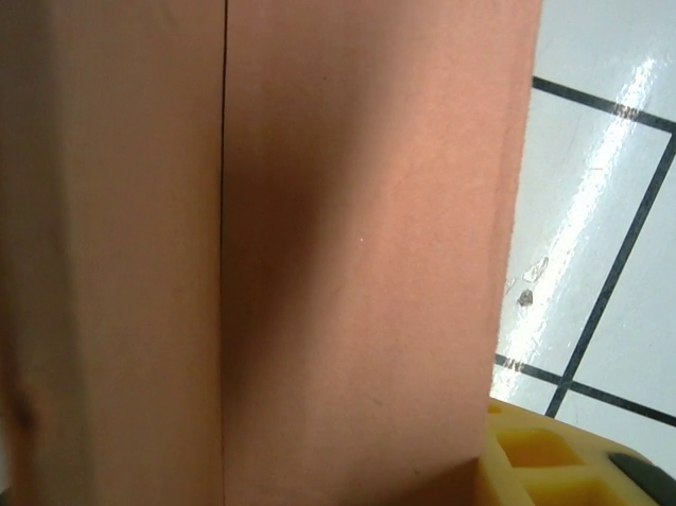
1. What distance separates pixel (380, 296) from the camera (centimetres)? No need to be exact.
roughly 6 cm
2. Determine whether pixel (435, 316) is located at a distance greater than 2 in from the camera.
yes
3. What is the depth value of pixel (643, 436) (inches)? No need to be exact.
roughly 6 in
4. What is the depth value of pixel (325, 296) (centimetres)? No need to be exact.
roughly 6 cm
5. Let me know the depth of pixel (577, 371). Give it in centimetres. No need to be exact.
roughly 16 cm
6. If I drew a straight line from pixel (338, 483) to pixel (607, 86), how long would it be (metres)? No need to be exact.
roughly 0.16 m
